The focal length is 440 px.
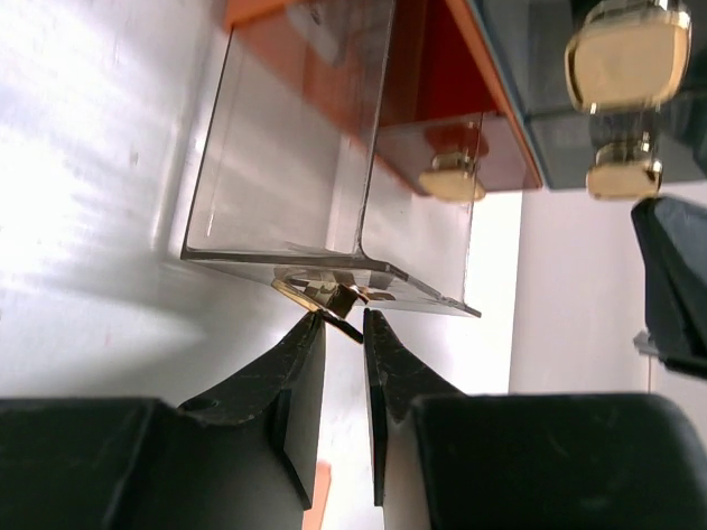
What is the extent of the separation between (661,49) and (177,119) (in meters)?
0.130

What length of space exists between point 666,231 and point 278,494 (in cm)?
18.3

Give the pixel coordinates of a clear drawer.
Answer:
(289, 142)

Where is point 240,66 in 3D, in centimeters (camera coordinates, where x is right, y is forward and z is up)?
(-3.9, 15.0, 6.8)

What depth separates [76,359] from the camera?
0.345 feet

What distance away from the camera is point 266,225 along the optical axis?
0.530 feet

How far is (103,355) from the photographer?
0.363 feet

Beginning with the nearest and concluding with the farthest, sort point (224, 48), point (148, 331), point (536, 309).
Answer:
point (148, 331), point (224, 48), point (536, 309)

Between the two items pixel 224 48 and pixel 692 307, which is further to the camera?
pixel 692 307

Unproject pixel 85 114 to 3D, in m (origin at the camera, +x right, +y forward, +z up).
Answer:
(-0.066, 0.107, 0.037)

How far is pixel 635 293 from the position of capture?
0.482 metres

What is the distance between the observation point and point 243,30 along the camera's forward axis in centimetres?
14.5

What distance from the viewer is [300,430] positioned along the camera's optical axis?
88 mm

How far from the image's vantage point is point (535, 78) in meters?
0.148

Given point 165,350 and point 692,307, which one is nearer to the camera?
point 165,350

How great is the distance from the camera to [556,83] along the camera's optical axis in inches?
5.85

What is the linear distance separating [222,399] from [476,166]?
0.178 metres

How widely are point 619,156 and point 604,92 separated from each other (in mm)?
65
